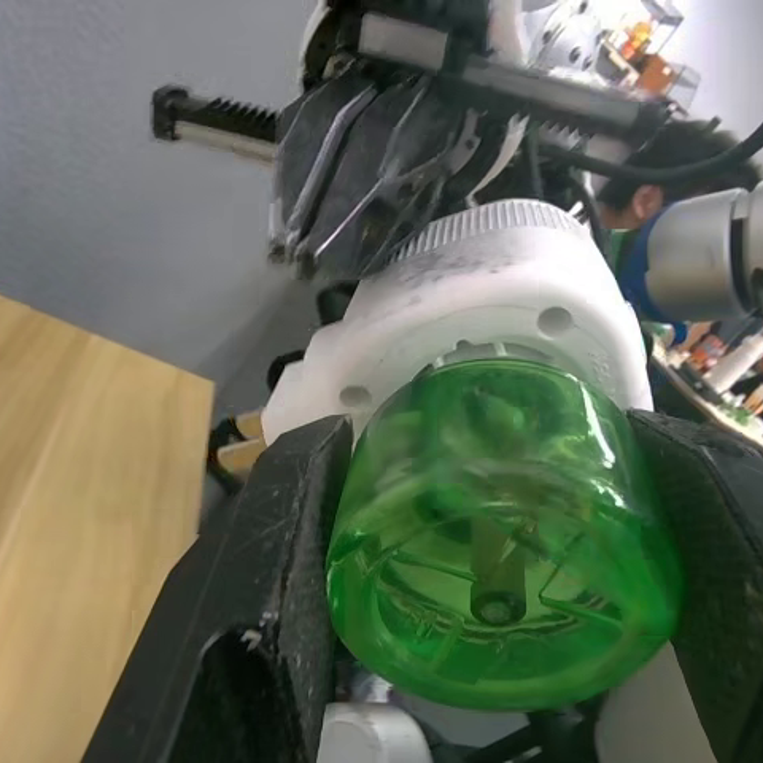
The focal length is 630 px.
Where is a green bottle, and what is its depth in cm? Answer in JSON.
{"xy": [506, 579], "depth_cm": 7.7}
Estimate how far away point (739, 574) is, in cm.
6.4
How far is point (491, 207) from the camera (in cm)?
12.2
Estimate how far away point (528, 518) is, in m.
0.072
